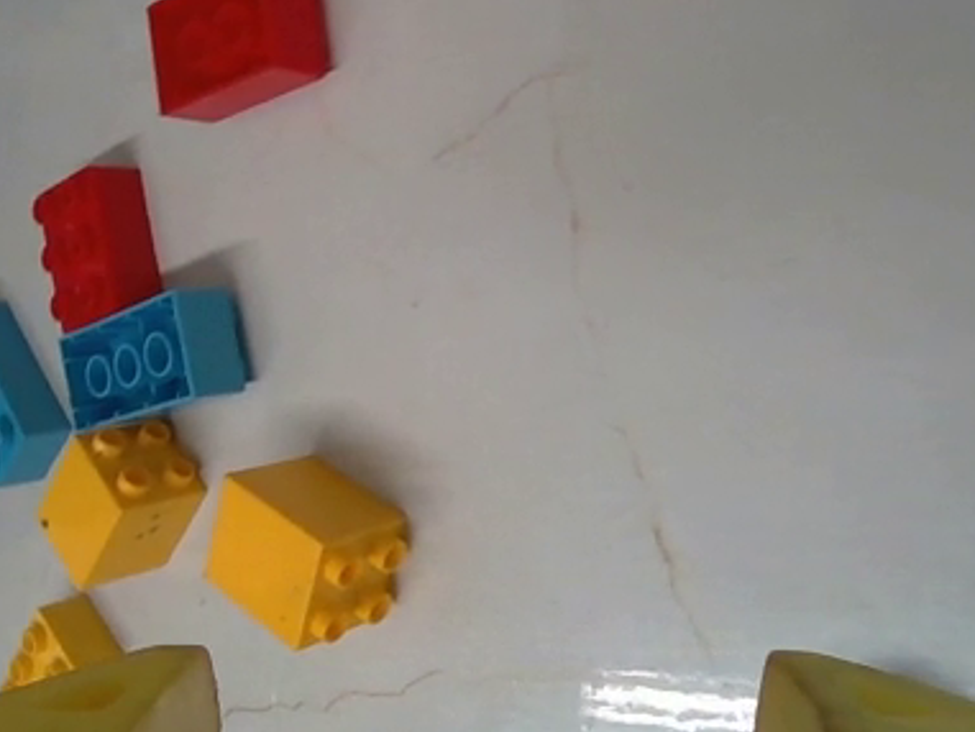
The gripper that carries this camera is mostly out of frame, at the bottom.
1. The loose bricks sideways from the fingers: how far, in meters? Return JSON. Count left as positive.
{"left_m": 0.097}
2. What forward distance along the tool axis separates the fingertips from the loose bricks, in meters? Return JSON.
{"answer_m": 0.192}
